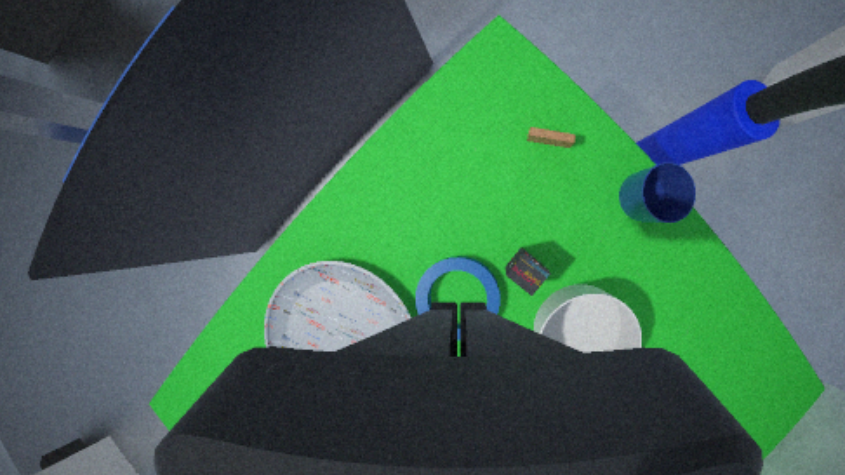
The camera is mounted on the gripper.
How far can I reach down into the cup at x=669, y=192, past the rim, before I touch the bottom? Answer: Approx. 9.4 cm
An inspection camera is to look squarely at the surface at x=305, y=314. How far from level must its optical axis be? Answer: Approx. 90°
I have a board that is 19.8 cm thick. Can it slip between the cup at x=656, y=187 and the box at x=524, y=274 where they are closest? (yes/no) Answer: No
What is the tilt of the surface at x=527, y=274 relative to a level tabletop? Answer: Approx. 0°
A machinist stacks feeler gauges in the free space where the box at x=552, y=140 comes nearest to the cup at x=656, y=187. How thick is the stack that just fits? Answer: Approx. 8.5 cm
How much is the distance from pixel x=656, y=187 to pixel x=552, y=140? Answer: Approx. 16.0 cm
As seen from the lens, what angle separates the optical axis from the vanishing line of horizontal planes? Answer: Approx. 79°
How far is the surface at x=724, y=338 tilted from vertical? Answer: Approx. 90°
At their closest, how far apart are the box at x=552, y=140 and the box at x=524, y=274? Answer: Approx. 13.7 cm
